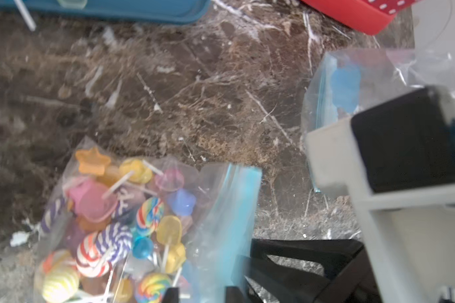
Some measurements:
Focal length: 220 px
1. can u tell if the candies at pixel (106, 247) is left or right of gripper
left
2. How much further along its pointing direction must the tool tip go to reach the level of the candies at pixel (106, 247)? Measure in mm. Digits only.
48
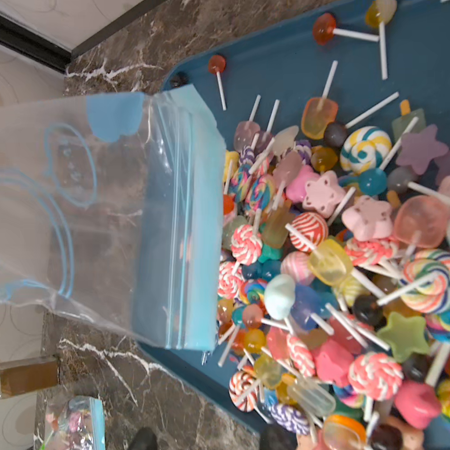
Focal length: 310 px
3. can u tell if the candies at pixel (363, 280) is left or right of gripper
right
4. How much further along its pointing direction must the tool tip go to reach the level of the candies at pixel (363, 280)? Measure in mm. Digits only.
76
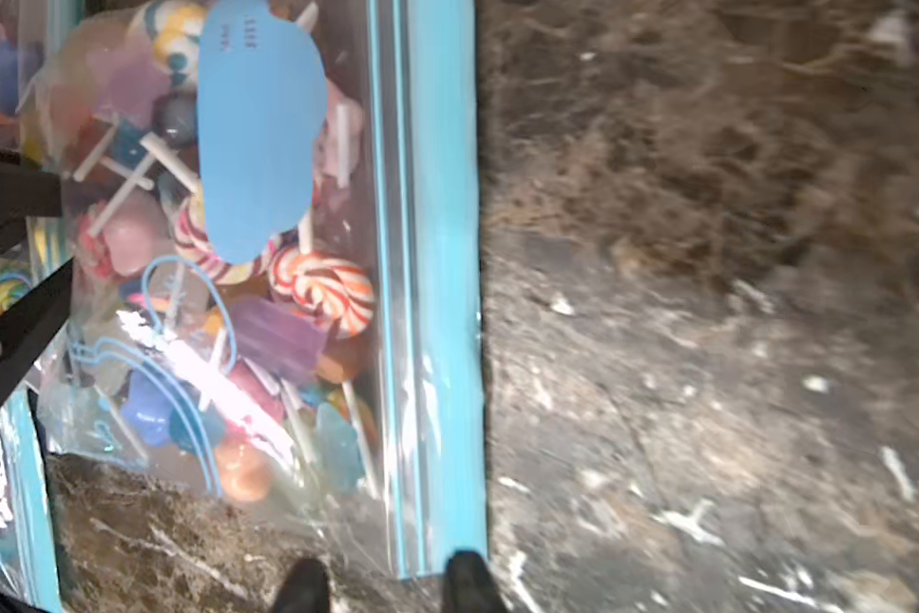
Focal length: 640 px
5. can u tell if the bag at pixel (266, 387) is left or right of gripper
left
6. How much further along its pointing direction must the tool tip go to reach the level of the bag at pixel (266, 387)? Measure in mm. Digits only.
70
